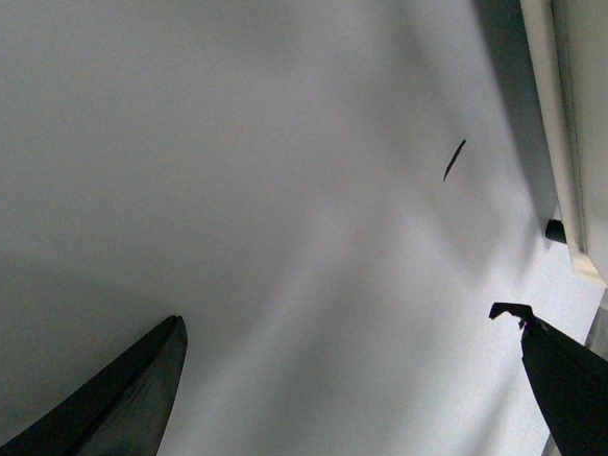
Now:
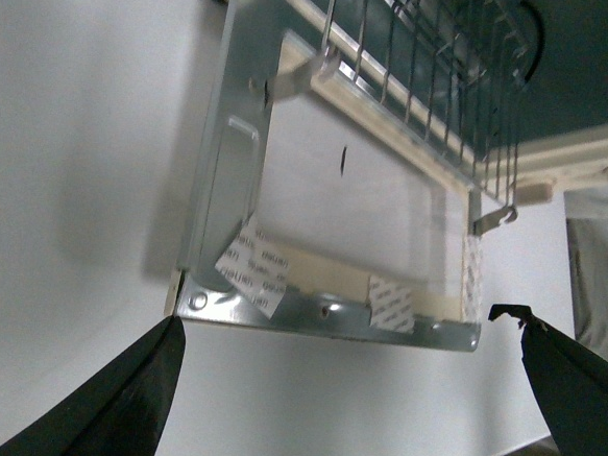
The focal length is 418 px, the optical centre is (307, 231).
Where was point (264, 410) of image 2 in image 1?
out of view
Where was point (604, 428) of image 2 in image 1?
on the gripper
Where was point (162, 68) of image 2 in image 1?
out of view
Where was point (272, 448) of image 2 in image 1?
out of view
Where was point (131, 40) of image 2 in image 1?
out of view
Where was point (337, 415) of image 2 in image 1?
out of view
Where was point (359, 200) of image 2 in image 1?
[448, 224]
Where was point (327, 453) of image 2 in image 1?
out of view
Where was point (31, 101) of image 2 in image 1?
out of view
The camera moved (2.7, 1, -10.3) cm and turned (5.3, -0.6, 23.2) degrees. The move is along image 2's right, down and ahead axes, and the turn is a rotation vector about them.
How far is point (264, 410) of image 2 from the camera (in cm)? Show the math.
Match in image 1: out of view, so can't triangulate
Depth ≈ 21.5 cm
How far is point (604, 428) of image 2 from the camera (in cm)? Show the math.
Match in image 1: it moves with the camera, so can't triangulate
Depth ≈ 7.5 cm
